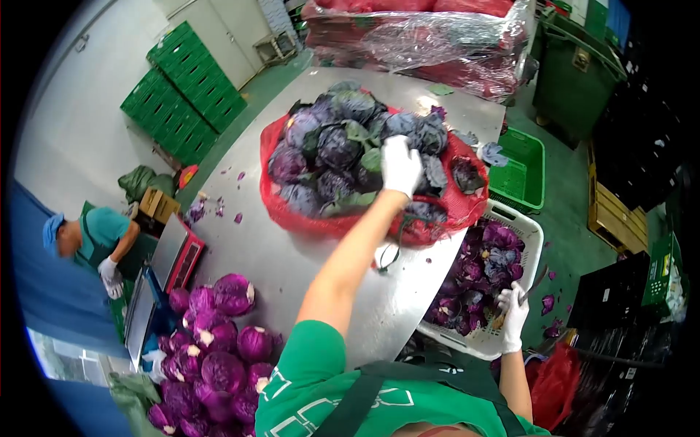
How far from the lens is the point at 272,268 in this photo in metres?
0.64

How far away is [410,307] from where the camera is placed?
0.51 metres

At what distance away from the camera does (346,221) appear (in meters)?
0.55

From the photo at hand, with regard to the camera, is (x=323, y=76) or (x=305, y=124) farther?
(x=323, y=76)

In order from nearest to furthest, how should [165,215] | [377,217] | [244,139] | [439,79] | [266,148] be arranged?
1. [377,217]
2. [266,148]
3. [439,79]
4. [244,139]
5. [165,215]

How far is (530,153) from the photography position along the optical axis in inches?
43.02

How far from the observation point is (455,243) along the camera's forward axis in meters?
0.57

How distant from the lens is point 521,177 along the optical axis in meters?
1.25

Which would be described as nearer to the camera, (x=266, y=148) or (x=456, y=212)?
(x=456, y=212)

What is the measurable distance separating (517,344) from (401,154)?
0.45 meters

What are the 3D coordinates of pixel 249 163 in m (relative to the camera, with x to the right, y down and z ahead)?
(-0.442, -0.237, 0.835)

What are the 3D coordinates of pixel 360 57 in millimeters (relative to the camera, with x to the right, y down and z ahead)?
(22, -838, 931)

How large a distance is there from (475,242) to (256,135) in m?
1.07

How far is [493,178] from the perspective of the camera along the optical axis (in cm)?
136.5

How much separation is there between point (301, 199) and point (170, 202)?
215.9 centimetres

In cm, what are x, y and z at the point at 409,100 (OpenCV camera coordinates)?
(21.0, -47.0, 77.2)

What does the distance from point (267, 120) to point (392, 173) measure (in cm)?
81.8

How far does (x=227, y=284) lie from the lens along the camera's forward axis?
1.682ft

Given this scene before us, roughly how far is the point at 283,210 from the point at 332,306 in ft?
0.98

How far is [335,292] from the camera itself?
1.042ft

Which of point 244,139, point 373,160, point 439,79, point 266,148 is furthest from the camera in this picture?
point 244,139

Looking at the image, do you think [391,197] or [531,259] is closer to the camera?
[391,197]

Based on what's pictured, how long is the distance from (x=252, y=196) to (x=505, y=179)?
5.060 ft
